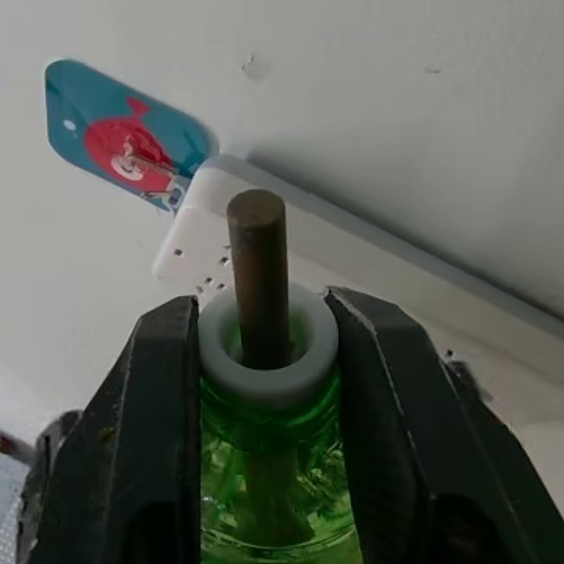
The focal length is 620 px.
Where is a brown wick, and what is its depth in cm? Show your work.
Pixel: (254, 259)
Endpoints: (255, 189), (263, 368)
Span in the image = sqrt((263 - 255)^2 + (368 - 189)^2) = 179 px
True span ≈ 2.5 cm
Distance = focal length * true span / span in the image = 620 * 2.5 / 179 = 8.7 cm
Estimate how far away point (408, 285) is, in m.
0.238
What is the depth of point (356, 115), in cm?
21.5
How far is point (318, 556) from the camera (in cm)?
9.7
